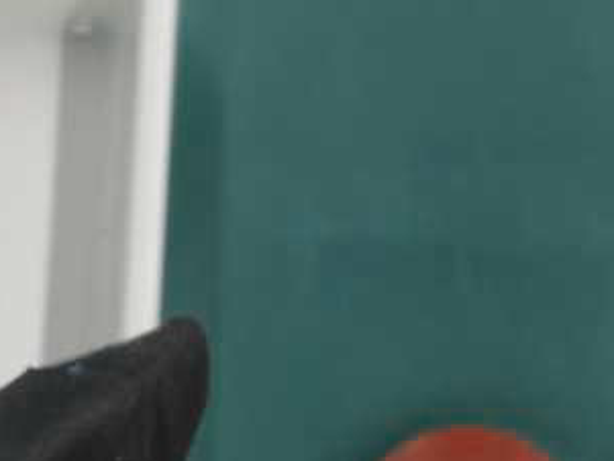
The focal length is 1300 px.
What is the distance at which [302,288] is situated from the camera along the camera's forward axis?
410 mm

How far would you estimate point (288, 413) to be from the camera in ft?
1.319

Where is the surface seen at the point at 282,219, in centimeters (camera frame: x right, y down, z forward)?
(-0.8, -0.4, 41.4)

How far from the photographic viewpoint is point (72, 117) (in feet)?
1.387

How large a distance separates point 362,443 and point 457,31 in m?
0.137

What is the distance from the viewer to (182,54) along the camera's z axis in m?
0.426

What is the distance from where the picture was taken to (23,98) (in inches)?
16.71

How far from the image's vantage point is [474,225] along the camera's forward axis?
0.411 m

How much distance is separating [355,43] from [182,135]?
0.063m

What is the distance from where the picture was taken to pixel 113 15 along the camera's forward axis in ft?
1.379

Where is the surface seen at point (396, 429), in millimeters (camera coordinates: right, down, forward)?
(28, 62, 399)

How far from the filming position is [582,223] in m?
0.410

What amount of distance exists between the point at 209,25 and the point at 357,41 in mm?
48

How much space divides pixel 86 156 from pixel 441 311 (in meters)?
0.123

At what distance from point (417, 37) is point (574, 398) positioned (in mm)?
127

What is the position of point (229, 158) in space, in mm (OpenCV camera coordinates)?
(-25, -23, 419)

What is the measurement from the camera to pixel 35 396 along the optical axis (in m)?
0.128

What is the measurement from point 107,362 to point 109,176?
0.923 ft
